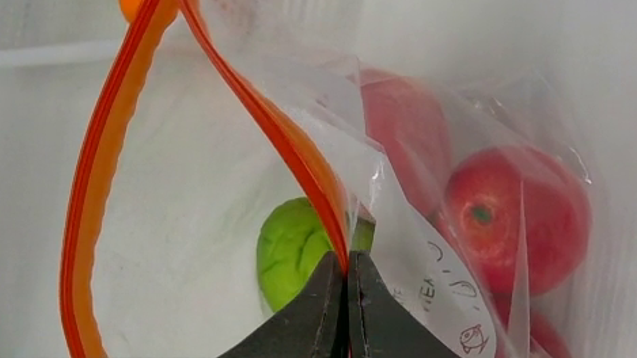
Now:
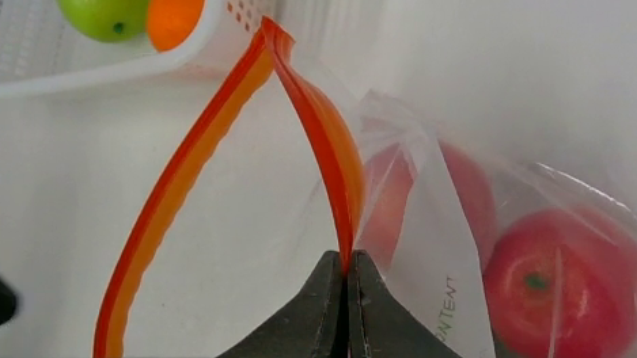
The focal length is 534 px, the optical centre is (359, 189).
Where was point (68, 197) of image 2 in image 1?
[41, 167]
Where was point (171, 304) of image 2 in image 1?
[145, 283]
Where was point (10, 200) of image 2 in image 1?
out of view
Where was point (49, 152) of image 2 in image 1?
[20, 119]
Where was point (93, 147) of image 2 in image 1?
[65, 117]
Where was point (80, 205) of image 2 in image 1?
[53, 176]
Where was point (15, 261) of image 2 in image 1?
out of view
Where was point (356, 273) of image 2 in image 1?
on the gripper
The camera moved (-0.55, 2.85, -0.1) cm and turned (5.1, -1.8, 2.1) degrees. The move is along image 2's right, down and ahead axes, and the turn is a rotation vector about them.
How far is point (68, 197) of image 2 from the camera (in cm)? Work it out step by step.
Same point in image 1: (41, 167)
Lens distortion: small
Corrected for the turn = (41, 167) rotated by (-5.1, 1.8, -2.1) degrees = (63, 226)
Shift in y = 226 - 197 = 29 px
Pixels from centre = 226 - 189 = 37 px
Depth = (focal length × move down - pixels from centre × move ahead) / shift = (534 × 2.85 - 37 × (-0.1)) / 29 = (1521.9 - (-3.7)) / 29 = 1525.6 / 29 = 52.6 cm
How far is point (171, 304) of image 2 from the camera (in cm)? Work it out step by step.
Same point in image 1: (145, 283)
Lens distortion: small
Corrected for the turn = (145, 283) rotated by (-5.1, 1.8, -2.1) degrees = (165, 339)
Shift in y = 339 - 304 = 35 px
Pixels from centre = 339 - 189 = 150 px
Depth = (focal length × move down - pixels from centre × move ahead) / shift = (534 × 2.85 - 150 × (-0.1)) / 35 = (1521.9 - (-15)) / 35 = 1536.9 / 35 = 43.9 cm
